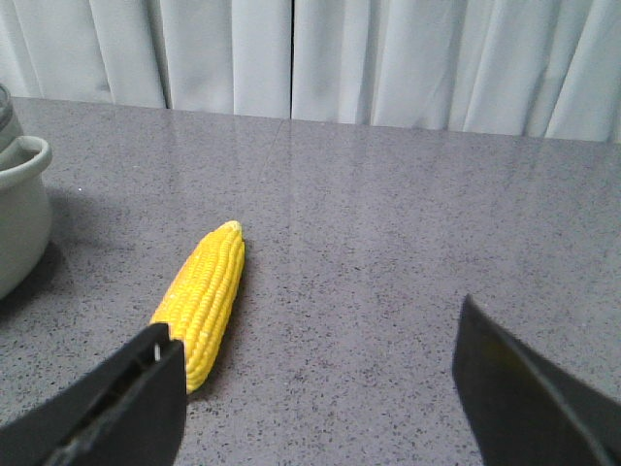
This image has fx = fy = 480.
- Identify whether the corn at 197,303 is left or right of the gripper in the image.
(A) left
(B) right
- (A)
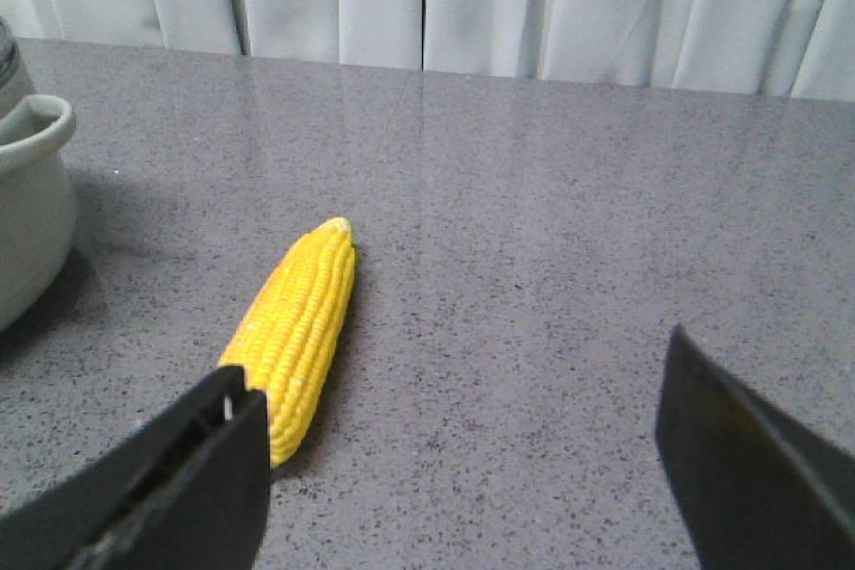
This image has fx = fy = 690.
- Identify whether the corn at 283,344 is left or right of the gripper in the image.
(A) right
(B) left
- (B)
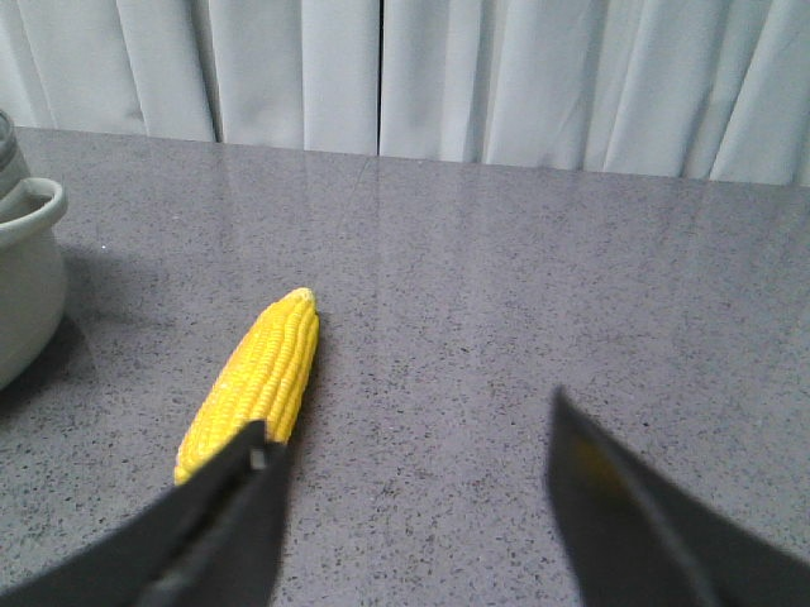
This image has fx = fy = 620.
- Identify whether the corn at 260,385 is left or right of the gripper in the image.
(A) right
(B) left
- (B)
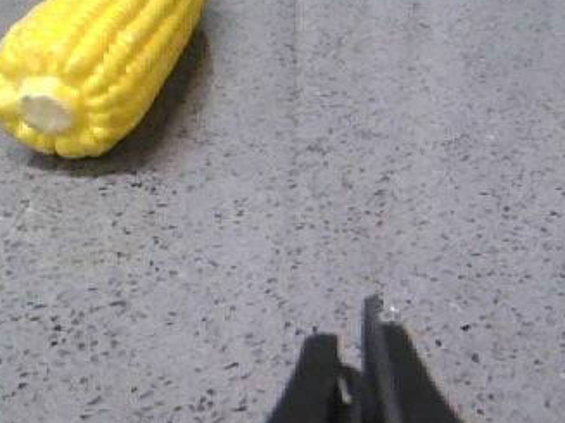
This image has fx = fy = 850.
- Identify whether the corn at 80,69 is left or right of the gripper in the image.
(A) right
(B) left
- (B)
